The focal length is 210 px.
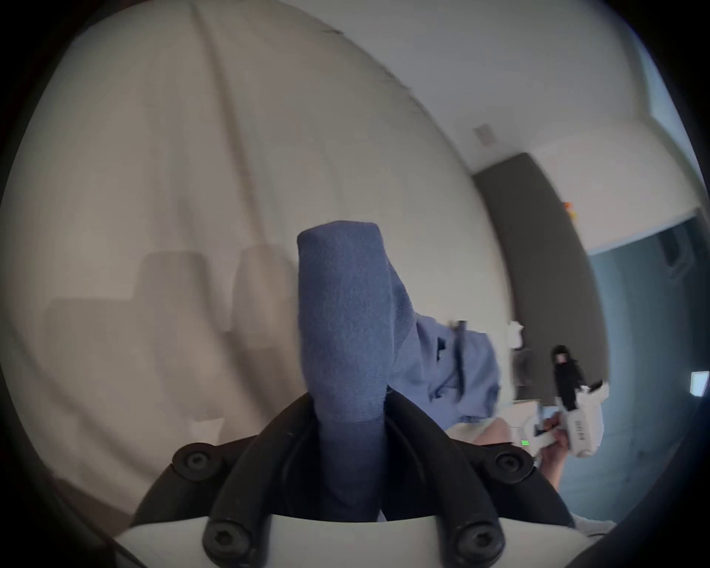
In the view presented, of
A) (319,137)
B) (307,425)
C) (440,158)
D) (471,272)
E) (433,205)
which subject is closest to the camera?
(307,425)

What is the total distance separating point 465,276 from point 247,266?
1.270 feet

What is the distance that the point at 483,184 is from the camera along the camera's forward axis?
1224 millimetres

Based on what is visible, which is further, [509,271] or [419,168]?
[509,271]

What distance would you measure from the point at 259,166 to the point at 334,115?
0.566 feet

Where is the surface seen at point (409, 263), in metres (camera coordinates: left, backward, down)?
(-0.065, -0.247, -0.026)

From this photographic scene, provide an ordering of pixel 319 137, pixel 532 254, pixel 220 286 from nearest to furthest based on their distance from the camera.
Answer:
pixel 220 286 < pixel 319 137 < pixel 532 254

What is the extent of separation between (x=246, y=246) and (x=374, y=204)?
6.11 inches

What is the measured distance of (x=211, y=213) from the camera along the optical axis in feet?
0.37

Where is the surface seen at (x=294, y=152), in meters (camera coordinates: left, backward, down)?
(0.057, -0.167, -0.124)

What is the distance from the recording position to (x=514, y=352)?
26.66 inches

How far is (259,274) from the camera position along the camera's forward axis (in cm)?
12.9

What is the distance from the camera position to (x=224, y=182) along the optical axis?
119 mm

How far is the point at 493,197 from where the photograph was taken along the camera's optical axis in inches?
44.87

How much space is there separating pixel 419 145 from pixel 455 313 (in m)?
0.42

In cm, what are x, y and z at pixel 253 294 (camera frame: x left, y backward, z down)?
(6.5, -12.4, 0.6)

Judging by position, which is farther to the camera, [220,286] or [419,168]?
[419,168]

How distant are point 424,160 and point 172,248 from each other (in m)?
0.50

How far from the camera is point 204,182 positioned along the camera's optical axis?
0.11 metres

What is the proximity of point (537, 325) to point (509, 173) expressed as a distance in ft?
3.40

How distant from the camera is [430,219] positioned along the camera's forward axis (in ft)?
1.08

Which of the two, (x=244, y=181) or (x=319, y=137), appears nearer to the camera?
(x=244, y=181)

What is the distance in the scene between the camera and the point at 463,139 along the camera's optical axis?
3.378 ft
